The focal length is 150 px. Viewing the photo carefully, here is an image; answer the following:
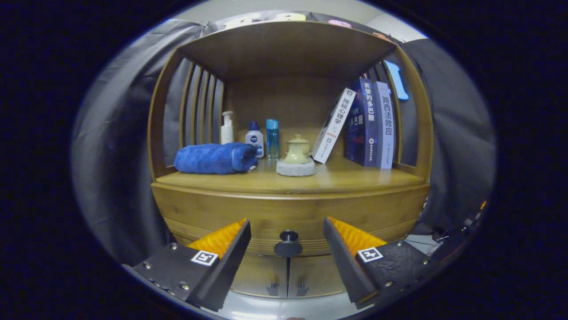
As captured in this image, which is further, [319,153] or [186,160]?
[319,153]

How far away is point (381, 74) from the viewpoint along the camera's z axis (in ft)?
0.88

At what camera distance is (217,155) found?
24.9cm

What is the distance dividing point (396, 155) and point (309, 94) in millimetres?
397

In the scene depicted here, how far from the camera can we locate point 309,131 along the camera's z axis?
1.709 ft

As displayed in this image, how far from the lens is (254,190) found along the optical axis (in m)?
0.20

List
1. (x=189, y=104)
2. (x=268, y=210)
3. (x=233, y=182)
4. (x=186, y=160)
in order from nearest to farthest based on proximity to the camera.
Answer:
1. (x=268, y=210)
2. (x=233, y=182)
3. (x=186, y=160)
4. (x=189, y=104)

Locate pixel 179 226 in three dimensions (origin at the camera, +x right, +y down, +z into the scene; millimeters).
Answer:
(-214, 137, 206)

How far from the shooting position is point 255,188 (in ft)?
0.65

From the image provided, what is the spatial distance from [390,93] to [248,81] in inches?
20.12

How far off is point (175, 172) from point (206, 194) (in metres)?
0.16

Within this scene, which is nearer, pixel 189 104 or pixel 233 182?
pixel 233 182

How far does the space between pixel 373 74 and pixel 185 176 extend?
1.951 ft

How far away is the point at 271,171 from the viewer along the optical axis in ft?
0.98

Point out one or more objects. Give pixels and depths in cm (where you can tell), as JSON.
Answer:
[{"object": "rolled blue towel", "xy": [215, 158], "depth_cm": 24.7}, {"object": "white pump bottle", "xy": [227, 128], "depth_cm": 44.4}, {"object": "stone coaster", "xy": [296, 170], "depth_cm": 25.1}, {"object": "blue bottle", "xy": [272, 138], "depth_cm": 44.6}, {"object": "round dark knob", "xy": [288, 242]}, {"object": "countertop", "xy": [355, 180], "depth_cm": 22.6}]

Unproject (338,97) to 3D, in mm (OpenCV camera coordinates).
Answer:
(163, -247, 390)

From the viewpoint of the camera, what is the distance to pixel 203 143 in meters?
0.39

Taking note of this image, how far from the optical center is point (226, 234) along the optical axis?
4.24 inches
